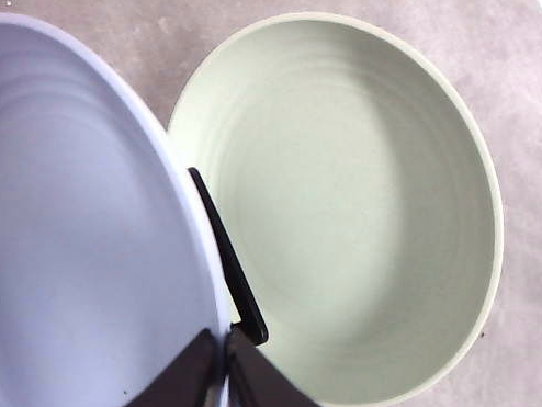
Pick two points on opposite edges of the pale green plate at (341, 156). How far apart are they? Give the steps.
Physical size ≈ 18.1 cm
Edge pixels: (276, 18), (431, 383)
Apparent size = √((431 - 276)² + (383 - 18)²) = 397 px
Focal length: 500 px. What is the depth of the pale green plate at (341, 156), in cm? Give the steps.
Depth = focal length · physical size / apparent size = 500 · 18.1 / 397 = 22.8 cm
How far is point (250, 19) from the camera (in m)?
0.428
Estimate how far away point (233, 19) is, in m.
0.420
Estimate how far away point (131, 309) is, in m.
0.160
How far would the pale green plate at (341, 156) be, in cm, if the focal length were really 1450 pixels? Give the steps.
Depth = focal length · physical size / apparent size = 1450 · 18.1 / 397 = 66.1 cm
